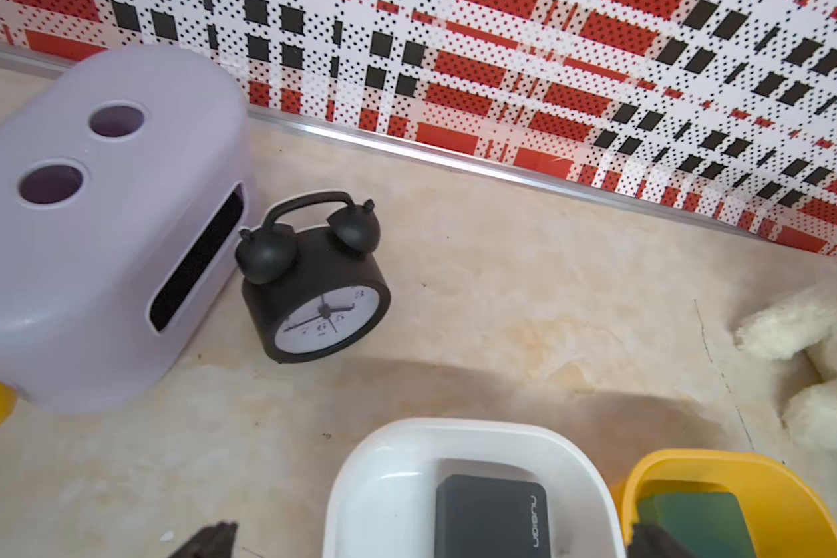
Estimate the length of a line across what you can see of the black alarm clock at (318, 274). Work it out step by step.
Physical size ≈ 8.0 cm
Opposite edges: (242, 290), (375, 263)
Size in pixels = √((375 − 242)² + (290 − 263)²) = 136 px
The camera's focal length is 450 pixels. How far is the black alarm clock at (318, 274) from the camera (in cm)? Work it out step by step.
Depth = focal length × physical size ÷ size in pixels = 450 × 8.0 ÷ 136 = 26.5 cm
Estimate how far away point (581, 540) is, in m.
0.27
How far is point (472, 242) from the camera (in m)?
0.41
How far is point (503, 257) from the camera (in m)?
0.42
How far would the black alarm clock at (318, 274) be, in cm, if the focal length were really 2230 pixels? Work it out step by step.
Depth = focal length × physical size ÷ size in pixels = 2230 × 8.0 ÷ 136 = 131.2 cm
